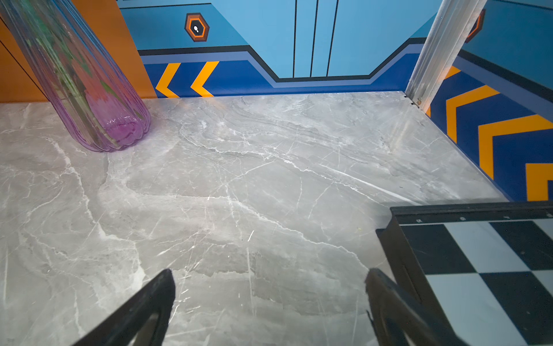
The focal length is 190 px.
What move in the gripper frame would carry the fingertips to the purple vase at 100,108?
22.4 centimetres to the left; 3.6 centimetres up; 20.7 centimetres forward
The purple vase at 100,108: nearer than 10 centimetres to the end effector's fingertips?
No
